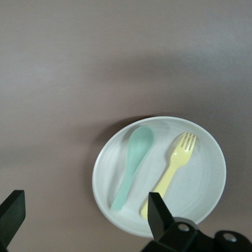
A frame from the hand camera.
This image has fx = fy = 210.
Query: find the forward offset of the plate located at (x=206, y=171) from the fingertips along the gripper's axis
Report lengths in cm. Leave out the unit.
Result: 16.8
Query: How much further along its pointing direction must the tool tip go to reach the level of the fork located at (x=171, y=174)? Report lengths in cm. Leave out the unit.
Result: 16.4
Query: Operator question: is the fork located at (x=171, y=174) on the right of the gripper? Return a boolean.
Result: true
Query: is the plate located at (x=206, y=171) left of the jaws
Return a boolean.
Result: false
